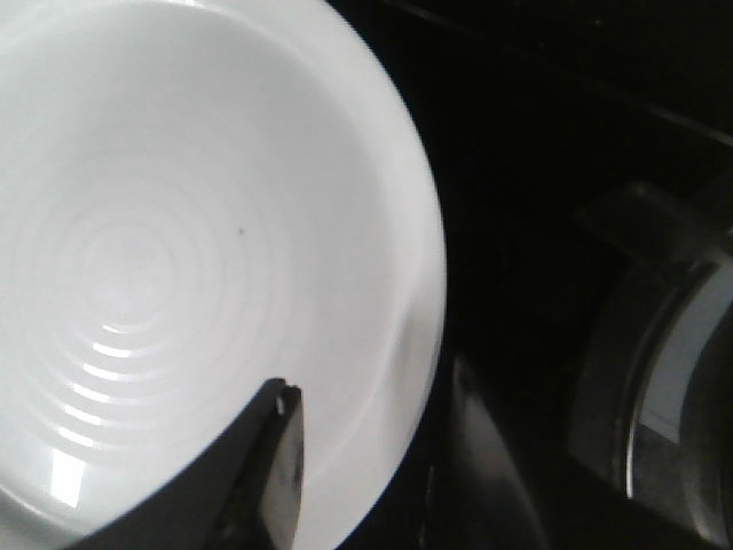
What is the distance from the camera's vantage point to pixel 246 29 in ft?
0.473

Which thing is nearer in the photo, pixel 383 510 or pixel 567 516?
pixel 567 516

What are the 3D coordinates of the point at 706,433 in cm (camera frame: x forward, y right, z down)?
(12.8, 7.6, 3.8)

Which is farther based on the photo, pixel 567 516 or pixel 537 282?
pixel 537 282

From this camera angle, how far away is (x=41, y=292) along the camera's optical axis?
0.159m

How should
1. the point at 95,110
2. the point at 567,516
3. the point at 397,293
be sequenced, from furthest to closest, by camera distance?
the point at 95,110, the point at 397,293, the point at 567,516

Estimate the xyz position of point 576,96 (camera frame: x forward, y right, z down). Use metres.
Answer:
(0.145, 0.053, -0.043)

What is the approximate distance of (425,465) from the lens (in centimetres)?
14.4

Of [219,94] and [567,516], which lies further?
[219,94]

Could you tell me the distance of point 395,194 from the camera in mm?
131

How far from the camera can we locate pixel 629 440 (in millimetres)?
130

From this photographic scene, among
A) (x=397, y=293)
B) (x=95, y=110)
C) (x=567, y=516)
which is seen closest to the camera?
(x=567, y=516)

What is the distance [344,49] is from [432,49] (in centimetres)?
3.2

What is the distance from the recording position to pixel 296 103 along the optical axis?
141 mm

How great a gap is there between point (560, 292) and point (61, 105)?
144mm

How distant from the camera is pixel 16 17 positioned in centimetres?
15.5

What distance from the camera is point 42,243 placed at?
0.158 metres

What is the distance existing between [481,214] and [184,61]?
0.292 feet

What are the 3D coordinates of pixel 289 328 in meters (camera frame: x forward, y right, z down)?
(0.145, -0.021, 0.017)

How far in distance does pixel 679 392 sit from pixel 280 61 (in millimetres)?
124

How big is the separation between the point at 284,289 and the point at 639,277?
0.282ft

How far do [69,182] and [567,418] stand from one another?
0.476ft

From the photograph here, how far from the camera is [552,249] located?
0.143 meters
